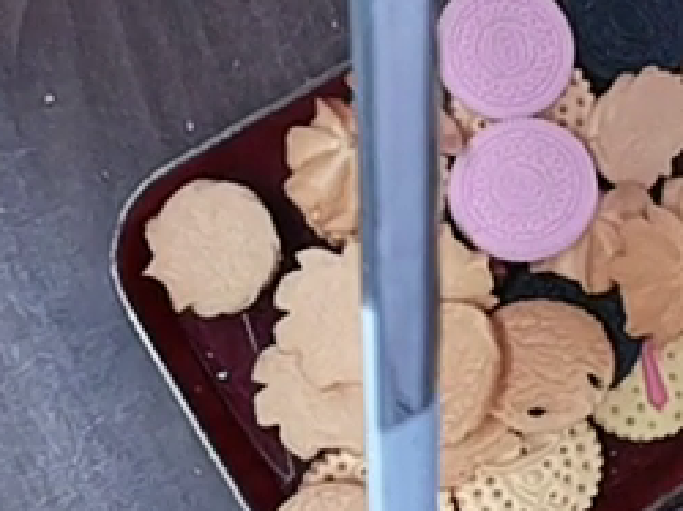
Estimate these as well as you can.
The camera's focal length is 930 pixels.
[request] Sliding the tan cookie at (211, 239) straight sideways out of the frame, which way is the longer trip, right or left?
[reply] right
[request] To spot the tan cookie near the beginning of an edge-to-edge sweep of the photo, should the sweep begin at the right or left edge?
[reply] left
